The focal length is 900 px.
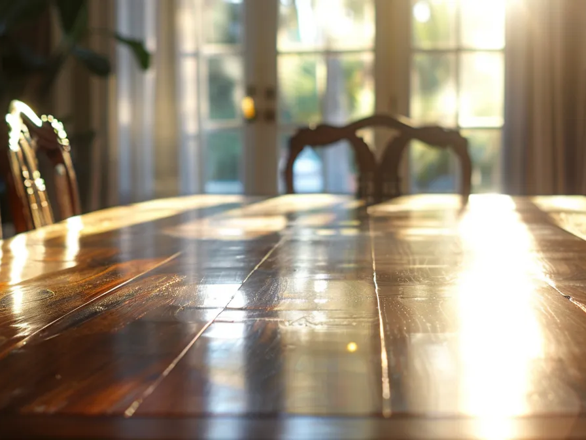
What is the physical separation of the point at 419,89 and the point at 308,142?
1850 millimetres

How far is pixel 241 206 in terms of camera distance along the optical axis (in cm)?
210

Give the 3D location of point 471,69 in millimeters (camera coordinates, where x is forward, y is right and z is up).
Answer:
(4247, 855, 722)

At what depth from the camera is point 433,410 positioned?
1.52 ft

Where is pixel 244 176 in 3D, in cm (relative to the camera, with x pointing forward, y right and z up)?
(453, -24, 22)

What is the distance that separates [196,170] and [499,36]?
1.63 m

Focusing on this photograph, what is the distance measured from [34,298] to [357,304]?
0.29m

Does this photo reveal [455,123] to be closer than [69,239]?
No

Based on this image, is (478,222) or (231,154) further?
(231,154)

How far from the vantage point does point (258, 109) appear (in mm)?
4454

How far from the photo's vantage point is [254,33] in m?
4.40

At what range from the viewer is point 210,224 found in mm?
1622

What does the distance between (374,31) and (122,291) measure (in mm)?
3606

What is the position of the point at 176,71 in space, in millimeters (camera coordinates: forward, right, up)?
(4512, -571, 733)

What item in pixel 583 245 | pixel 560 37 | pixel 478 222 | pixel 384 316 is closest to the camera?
pixel 384 316

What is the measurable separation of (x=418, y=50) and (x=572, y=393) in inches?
155

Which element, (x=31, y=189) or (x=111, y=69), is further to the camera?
(x=111, y=69)

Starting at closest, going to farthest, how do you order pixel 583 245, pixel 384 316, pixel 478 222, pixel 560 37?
1. pixel 384 316
2. pixel 583 245
3. pixel 478 222
4. pixel 560 37

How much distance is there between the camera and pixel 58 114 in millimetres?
4522

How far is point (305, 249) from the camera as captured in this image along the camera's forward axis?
1223 mm

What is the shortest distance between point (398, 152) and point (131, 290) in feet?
5.68

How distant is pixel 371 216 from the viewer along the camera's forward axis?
1793 millimetres

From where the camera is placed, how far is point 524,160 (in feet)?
13.6
